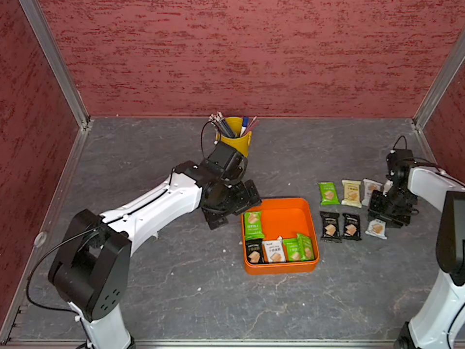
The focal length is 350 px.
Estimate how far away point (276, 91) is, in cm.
118.0
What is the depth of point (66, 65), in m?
1.09
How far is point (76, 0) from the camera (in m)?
0.94
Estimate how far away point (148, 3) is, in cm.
94.2
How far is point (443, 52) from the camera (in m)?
1.06
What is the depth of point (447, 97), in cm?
112.9
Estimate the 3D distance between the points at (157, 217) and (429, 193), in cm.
49.8
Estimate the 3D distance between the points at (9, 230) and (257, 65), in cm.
81.4
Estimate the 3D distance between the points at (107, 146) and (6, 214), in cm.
36.8
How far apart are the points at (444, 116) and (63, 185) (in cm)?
124.4
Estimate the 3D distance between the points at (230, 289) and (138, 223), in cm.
44.7
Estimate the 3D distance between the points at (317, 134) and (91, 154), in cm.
75.2
